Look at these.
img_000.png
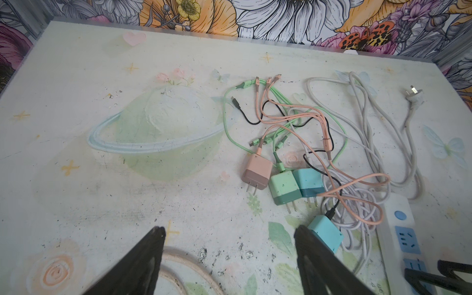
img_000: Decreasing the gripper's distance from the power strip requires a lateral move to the right.
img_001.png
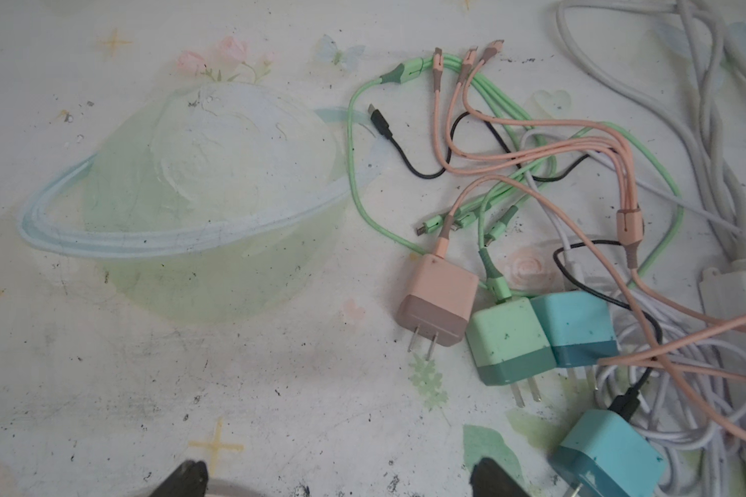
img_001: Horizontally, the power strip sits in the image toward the right.
